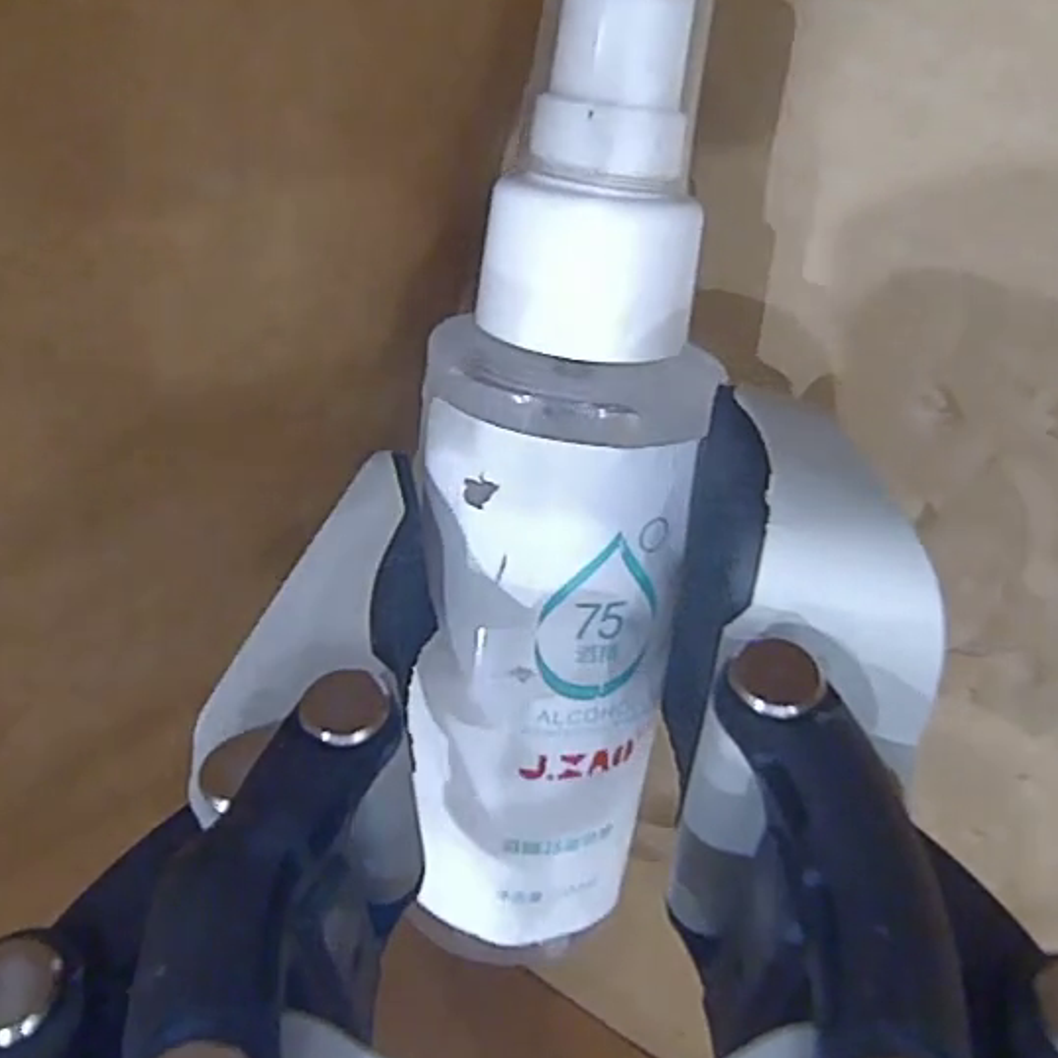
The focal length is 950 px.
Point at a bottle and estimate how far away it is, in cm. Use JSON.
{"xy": [567, 408], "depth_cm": 10.9}
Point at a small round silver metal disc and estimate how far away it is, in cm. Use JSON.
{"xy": [6, 992], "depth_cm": 6.8}
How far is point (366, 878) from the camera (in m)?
0.08
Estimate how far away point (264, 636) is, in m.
0.10
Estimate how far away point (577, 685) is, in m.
0.12
